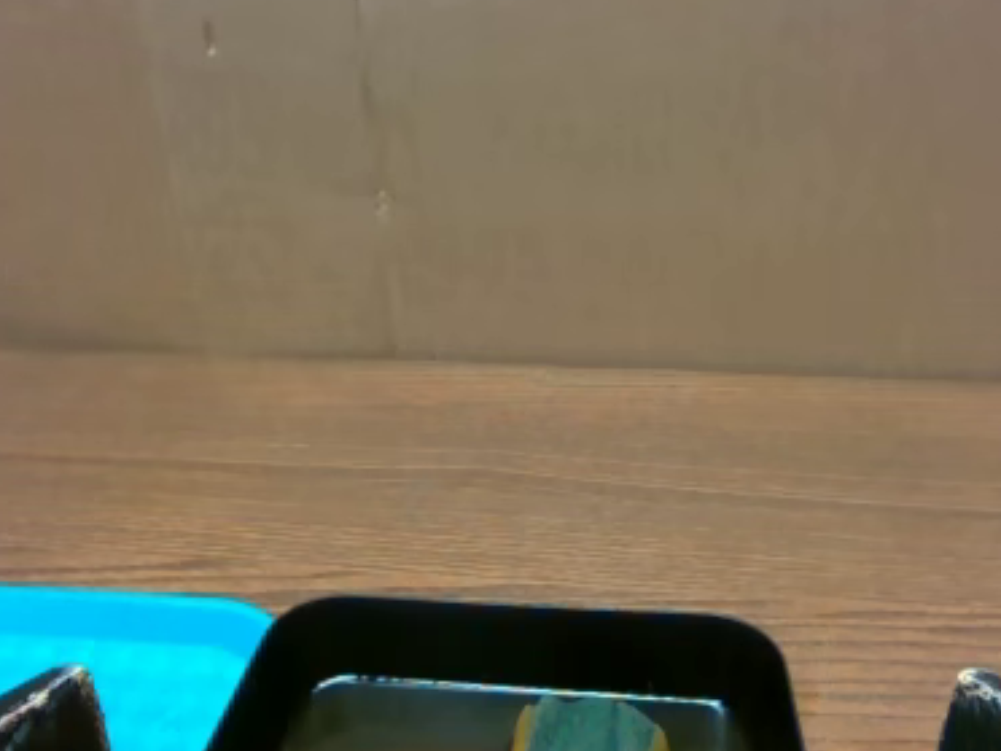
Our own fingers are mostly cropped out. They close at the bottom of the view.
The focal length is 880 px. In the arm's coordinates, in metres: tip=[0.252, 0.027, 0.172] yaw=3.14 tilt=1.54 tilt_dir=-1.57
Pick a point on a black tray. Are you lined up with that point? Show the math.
Black tray: pixel (383, 663)
Where the gripper would land if lowered straight down: below the image
Offset right in the image ~ -0.055 m
Offset up in the image ~ 0.193 m
Image right, in the arm's axes = (cos(yaw), sin(yaw)) = (cos(3.14), sin(3.14)) = (-1.000, 0.002)
Image up, in the arm's axes = (-sin(yaw), cos(yaw)) = (-0.002, -1.000)
Move = offset right * image right + offset up * image up = -0.055 * (-1.000, 0.002) + 0.193 * (-0.002, -1.000) = (0.055, -0.193) m
Goal = tip + move = (0.252, 0.027) + (0.055, -0.193) = (0.307, -0.166) m
Length of the move = sqrt(0.055**2 + (-0.193)**2) = 0.201 m
Lined up (within 0.02 m)? 0.201 >= 0.02, so no
